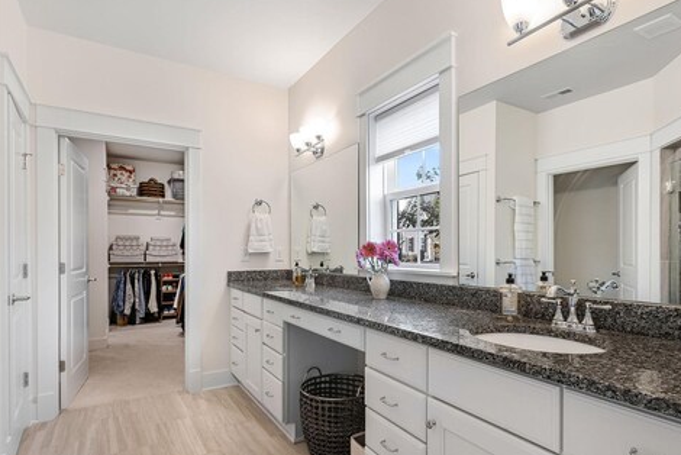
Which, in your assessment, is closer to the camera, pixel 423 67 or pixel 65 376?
pixel 423 67

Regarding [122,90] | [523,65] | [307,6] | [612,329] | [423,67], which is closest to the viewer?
[612,329]

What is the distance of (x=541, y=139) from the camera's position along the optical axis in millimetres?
1527

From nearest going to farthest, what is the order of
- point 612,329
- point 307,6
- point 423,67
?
point 612,329
point 423,67
point 307,6

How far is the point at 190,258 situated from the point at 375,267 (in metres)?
1.66

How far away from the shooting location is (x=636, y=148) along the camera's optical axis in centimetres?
123

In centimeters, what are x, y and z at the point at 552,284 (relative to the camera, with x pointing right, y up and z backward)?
(83, -23, -147)

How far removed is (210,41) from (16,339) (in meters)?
2.23

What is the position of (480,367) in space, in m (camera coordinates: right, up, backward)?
(0.38, -0.37, -1.00)

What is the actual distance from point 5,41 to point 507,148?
8.23ft

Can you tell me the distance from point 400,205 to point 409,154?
30 centimetres

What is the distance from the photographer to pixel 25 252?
2.57m

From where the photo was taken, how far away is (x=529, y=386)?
87cm

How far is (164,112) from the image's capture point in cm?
317

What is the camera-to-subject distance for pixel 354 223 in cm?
270

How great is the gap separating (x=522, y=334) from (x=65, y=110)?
314 cm

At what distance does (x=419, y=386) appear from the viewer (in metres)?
1.21

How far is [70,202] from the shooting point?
9.71 feet

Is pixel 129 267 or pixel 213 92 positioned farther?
pixel 129 267

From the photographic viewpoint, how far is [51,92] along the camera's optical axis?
2.84m

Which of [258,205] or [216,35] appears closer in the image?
[216,35]

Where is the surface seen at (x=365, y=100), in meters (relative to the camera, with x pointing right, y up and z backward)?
(0.18, 0.82, -2.62)

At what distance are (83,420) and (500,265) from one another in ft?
9.07
